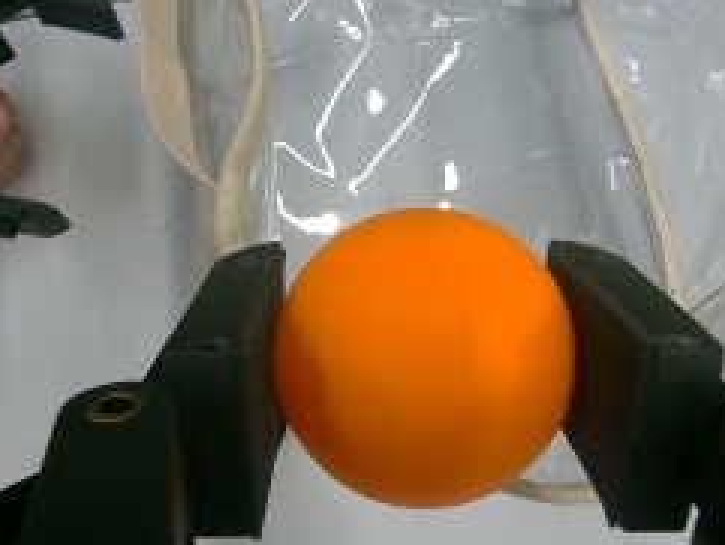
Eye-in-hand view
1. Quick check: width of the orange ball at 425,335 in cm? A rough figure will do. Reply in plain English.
It measures about 4 cm.
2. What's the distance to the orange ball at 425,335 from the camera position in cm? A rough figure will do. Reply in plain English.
It's about 9 cm away.
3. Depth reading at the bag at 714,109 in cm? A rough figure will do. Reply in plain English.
It's 36 cm away.
